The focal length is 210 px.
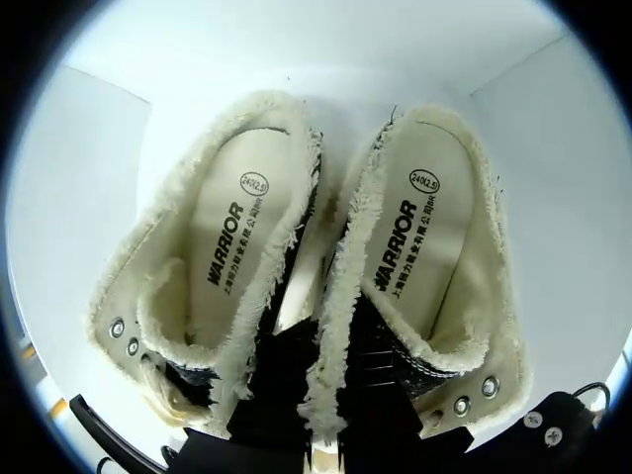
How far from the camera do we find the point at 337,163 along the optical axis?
0.402 feet

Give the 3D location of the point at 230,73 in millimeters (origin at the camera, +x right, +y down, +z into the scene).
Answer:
(-64, -122, 111)

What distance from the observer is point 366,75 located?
0.113m

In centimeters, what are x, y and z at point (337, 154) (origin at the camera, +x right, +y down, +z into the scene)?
(1.3, -5.1, 12.2)

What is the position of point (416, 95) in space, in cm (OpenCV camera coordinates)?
(7.3, -10.5, 11.5)

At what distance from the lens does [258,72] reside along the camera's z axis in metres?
0.112

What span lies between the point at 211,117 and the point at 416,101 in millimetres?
147

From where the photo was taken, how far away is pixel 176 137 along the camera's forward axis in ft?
0.384

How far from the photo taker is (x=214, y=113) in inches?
4.56

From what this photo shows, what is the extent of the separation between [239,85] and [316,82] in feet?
0.180

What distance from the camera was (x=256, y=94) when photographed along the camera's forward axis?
0.114 metres

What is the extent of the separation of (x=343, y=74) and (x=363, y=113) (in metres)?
0.035

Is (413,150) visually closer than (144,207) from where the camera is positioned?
Yes

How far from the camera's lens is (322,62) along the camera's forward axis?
0.110 metres

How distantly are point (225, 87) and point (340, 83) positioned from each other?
8.3 cm

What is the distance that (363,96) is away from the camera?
4.58 inches

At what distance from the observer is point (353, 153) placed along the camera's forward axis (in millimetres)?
121

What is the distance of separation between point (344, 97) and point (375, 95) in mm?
22

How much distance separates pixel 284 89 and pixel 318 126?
0.038 meters
